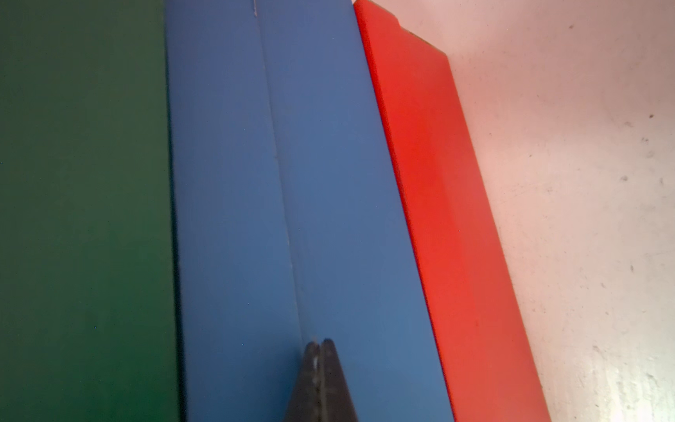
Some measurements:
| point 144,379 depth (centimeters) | 6.6 |
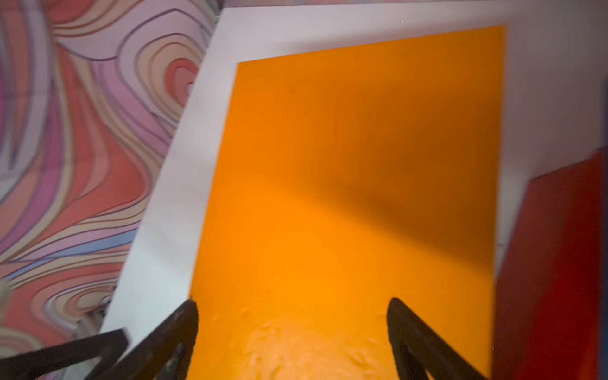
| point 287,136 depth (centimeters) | 21.8 |
